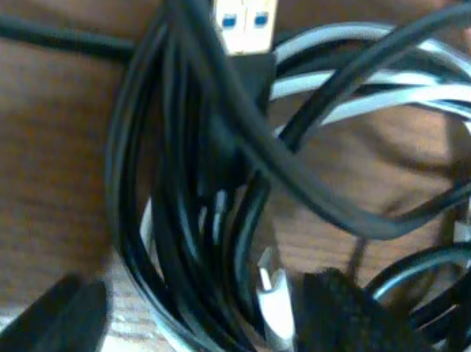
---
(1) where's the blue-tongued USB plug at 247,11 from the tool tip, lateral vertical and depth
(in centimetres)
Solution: Should be 0.9 centimeters to the right, 5.8 centimeters up and 1.5 centimeters forward.
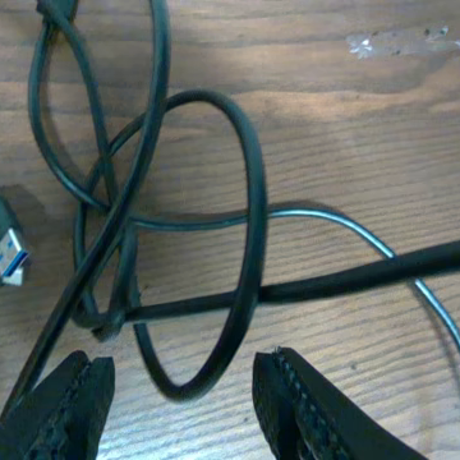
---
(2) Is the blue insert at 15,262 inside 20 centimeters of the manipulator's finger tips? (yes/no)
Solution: Yes
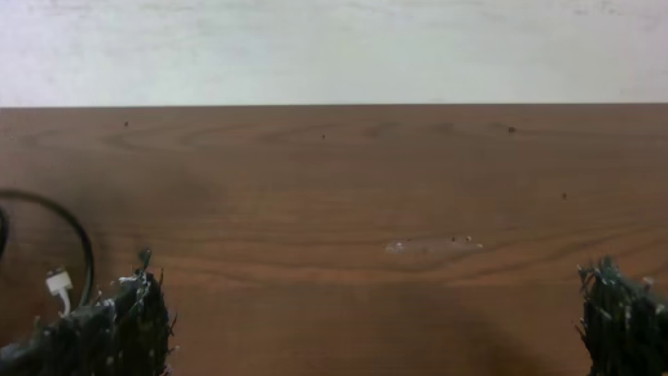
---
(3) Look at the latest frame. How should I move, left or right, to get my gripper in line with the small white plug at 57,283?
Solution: That's left.
